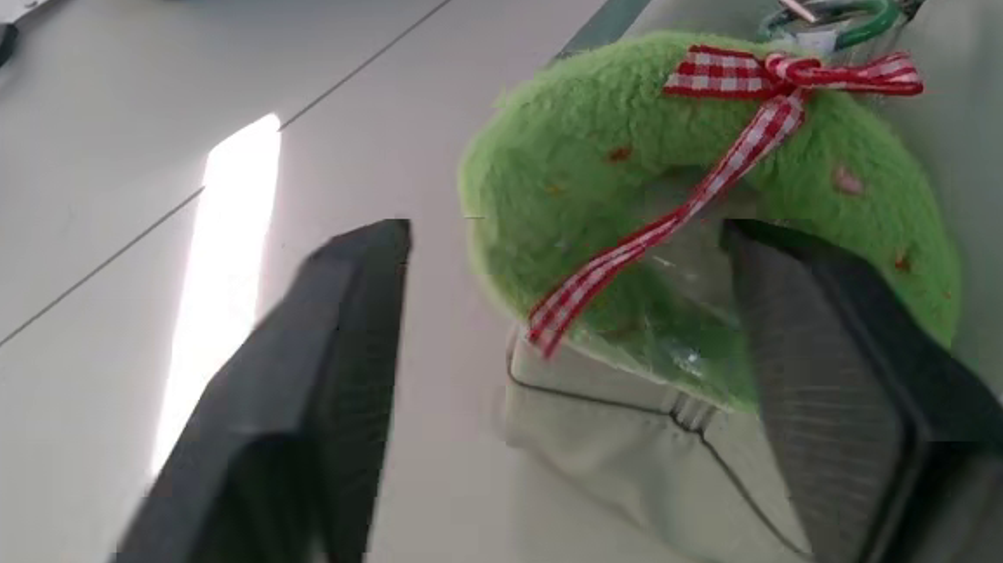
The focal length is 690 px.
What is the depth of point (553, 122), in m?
0.105
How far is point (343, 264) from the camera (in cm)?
9.0
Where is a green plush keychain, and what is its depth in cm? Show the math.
Location: (558, 172)
Edge pixels: (480, 268), (924, 174)
Apparent span = √((924 − 480)² + (268 − 174)²) = 454 px
Actual span ≈ 6.9 cm
Distance from the camera = focal length × actual span / apparent span = 690 × 6.9 / 454 = 10.5 cm
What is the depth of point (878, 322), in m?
0.072
